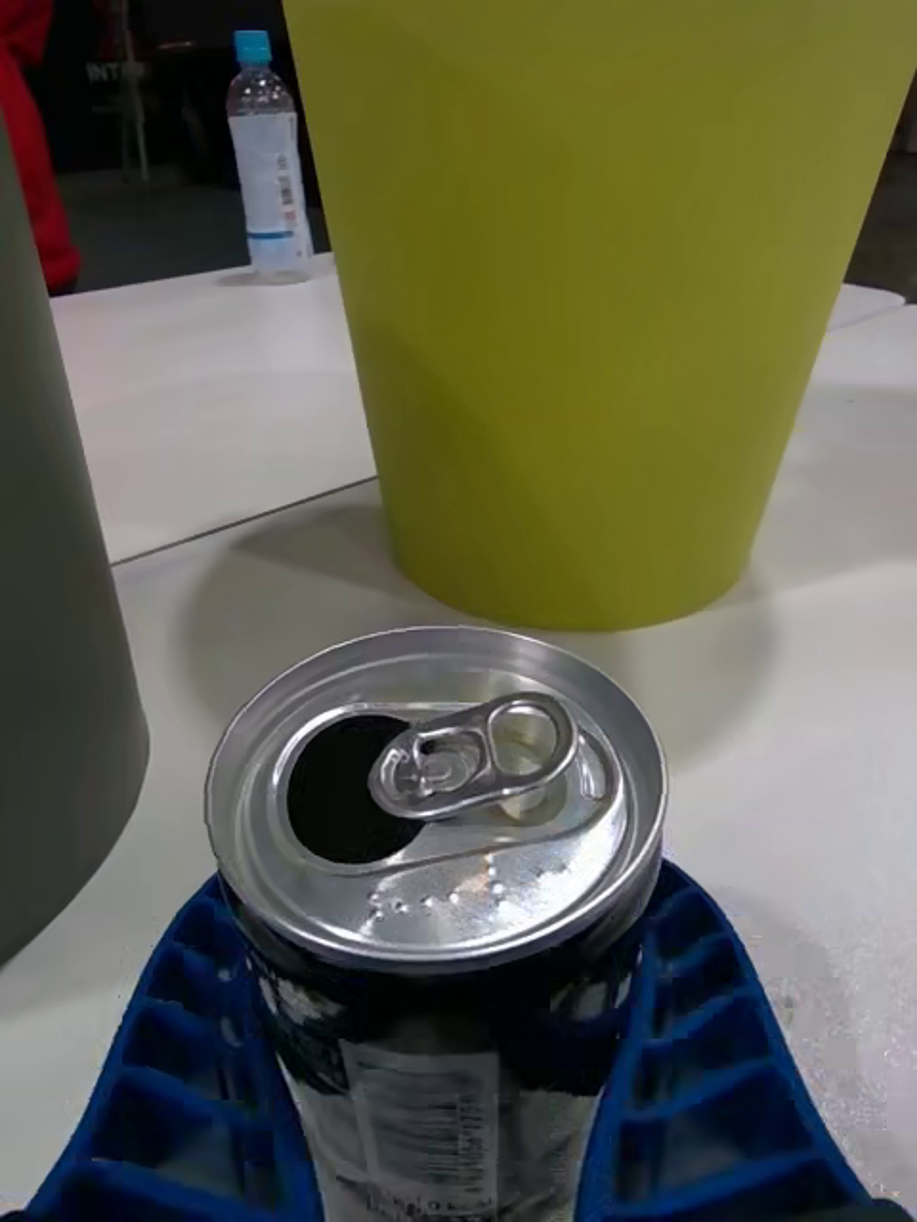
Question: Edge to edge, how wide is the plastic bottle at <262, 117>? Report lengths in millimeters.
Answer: Close to 60 mm.

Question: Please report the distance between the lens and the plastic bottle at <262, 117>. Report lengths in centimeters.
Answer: Somewhere near 70.3 cm.

